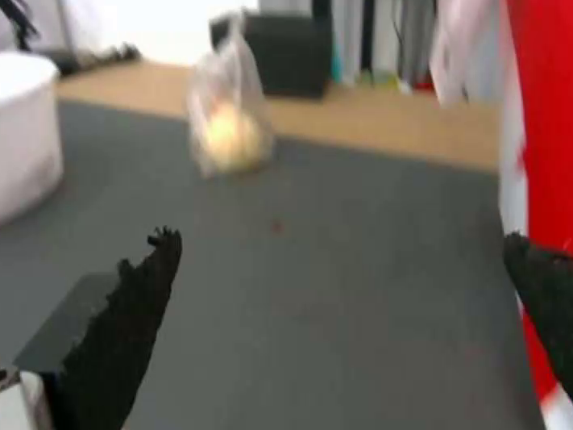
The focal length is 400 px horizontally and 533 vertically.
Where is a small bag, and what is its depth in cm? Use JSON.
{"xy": [230, 132], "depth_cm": 46.8}
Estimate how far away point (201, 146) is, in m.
0.479
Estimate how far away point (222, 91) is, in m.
0.465
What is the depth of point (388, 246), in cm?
41.5
